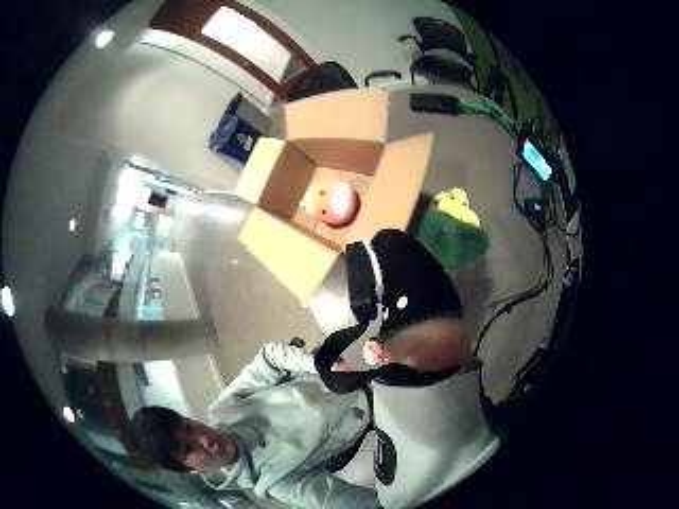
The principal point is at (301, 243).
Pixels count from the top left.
<question>Which object has the greater depth, the spot at pixel <317, 393> or the spot at pixel <306, 367>?</question>
<answer>spot at pixel <306, 367></answer>
<question>distance camera the spot at pixel <238, 382>
Report lengths in cm.</question>
<answer>48.7</answer>
<question>Is the spot at pixel <317, 389> more distant from the camera than 70 cm?</question>
<answer>No</answer>
<question>Find the distance between the spot at pixel <306, 367> and the spot at pixel <317, 389>. Report lengths in cm.</question>
<answer>8.9</answer>
<question>How far are the spot at pixel <238, 382> and the spot at pixel <317, 393> from each other? Report lengths in cm.</question>
<answer>30.3</answer>
